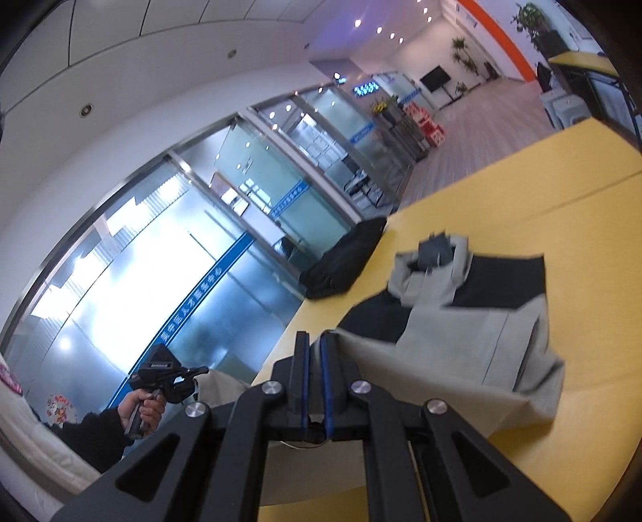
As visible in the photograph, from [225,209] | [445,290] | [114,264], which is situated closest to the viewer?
[445,290]

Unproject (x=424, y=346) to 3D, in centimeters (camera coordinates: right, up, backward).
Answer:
(21.0, -13.4, -40.1)

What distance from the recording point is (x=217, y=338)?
5.773 feet

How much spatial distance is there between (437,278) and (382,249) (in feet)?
1.245

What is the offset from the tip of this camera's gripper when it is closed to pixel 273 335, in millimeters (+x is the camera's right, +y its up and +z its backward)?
(-300, -487, -1863)

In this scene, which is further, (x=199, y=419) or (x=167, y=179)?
(x=167, y=179)

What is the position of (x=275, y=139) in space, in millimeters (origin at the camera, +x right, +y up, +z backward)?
(-342, 1341, -2209)

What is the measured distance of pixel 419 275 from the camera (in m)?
0.574

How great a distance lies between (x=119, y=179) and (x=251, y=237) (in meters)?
1.249

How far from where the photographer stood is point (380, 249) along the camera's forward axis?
0.889m

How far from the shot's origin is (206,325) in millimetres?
1734

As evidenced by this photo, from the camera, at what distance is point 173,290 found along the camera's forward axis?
1.621 meters

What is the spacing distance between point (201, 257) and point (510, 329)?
1.910m

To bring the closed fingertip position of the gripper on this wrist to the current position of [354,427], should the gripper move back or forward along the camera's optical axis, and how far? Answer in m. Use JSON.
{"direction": "back", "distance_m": 0.061}

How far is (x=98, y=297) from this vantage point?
1.283 metres

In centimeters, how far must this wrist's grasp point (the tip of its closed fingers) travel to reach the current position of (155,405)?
44.8

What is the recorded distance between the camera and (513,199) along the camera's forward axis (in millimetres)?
449

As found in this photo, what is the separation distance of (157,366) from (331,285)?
0.645m

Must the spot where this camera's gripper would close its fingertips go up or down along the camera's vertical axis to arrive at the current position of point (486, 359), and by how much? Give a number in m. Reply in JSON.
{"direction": "down", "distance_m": 0.094}

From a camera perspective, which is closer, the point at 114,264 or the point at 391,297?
the point at 391,297

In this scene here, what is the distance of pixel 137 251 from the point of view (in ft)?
4.948

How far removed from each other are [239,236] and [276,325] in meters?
0.811

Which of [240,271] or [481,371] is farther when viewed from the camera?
[240,271]

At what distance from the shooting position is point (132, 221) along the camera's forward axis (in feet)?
4.923

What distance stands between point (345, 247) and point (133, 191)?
1.719m

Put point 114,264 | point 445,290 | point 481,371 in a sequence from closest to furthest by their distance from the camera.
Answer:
point 481,371 < point 445,290 < point 114,264

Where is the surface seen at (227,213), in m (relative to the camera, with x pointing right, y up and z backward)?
(-0.686, 0.502, -1.950)
